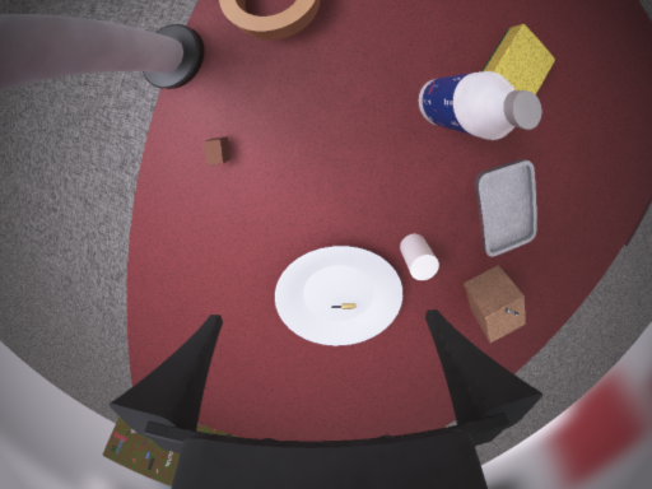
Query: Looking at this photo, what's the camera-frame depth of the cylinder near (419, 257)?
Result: Approximately 35 cm.
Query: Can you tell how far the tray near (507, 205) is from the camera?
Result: It's roughly 38 cm from the lens.
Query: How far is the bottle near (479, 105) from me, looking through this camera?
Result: 19 cm from the camera.
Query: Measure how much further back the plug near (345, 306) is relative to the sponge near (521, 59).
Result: Depth difference is 21 cm.
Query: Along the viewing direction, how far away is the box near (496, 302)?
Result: Looks like 38 cm.
